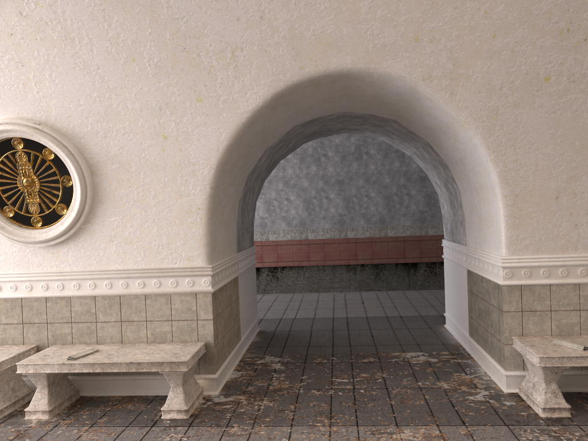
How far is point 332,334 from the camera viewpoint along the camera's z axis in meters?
6.98

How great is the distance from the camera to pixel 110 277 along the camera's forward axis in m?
4.89

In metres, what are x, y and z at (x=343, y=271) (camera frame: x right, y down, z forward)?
(1.25, 1.30, 12.98)

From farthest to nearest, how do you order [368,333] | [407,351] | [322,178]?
[322,178] → [368,333] → [407,351]

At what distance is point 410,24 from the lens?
3.90 meters

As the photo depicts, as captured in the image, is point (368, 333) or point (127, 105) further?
point (368, 333)

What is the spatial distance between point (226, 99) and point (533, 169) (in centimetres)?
273

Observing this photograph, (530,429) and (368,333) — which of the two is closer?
(530,429)

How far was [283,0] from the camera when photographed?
3.80 m

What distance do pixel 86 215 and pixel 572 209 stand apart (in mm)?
4433

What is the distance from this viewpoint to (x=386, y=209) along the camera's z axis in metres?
12.7

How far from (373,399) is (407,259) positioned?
8479 mm

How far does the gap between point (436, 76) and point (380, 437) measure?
2.86 meters

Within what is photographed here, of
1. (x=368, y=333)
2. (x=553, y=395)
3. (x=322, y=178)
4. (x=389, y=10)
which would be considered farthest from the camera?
(x=322, y=178)

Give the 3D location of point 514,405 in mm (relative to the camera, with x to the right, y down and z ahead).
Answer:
(1865, 1564, 4314)

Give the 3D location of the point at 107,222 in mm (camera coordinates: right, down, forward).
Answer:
(-1783, 19, 4859)

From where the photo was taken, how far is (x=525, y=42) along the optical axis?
3.96 metres

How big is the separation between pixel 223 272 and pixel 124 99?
1.98m

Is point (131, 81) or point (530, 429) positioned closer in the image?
point (530, 429)

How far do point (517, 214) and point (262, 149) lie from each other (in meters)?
2.81

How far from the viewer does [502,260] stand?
181 inches

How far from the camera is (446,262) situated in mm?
7002

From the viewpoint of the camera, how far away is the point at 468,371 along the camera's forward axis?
205 inches
